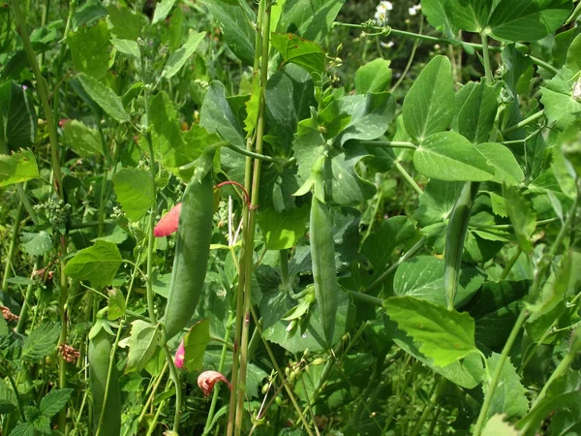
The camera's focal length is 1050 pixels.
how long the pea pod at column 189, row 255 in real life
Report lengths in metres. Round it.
0.08m

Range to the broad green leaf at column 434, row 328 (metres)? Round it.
0.48m

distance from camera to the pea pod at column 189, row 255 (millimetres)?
519mm

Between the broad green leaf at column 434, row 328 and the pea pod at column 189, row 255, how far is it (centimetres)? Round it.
13cm

